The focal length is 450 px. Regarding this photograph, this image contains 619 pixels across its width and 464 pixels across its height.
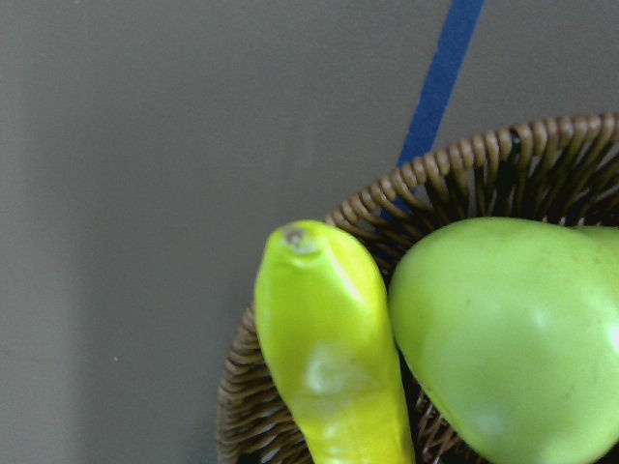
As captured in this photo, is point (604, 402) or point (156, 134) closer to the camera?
point (604, 402)

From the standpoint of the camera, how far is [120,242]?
18.9cm

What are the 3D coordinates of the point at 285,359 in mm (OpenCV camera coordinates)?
(-6, 33, 115)

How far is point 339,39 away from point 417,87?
32 mm

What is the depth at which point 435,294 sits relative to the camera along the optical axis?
11.6cm

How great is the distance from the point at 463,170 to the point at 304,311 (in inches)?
2.31

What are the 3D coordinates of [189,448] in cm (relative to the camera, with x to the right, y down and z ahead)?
(-6.0, 10.9, 22.3)

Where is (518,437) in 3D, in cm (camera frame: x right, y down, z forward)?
(5.1, 5.1, 10.9)

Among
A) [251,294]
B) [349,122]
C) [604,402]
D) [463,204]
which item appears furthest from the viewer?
[251,294]

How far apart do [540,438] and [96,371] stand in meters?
0.191

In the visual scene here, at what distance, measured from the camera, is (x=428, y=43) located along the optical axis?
151 mm

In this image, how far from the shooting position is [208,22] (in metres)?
0.157

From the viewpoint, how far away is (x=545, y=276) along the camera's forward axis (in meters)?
0.107

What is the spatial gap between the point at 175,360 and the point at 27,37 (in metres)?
0.145

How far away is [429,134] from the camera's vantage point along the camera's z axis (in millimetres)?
160

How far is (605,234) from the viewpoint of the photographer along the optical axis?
0.122m

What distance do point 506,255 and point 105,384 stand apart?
0.193m

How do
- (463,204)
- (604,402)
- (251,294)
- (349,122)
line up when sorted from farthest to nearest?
(251,294) > (349,122) > (463,204) > (604,402)

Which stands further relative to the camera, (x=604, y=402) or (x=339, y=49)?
(x=339, y=49)

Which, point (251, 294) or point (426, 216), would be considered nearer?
point (426, 216)

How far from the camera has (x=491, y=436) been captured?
0.112 meters

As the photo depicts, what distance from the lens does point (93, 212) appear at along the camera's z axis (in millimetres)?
186

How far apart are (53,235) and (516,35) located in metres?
0.196
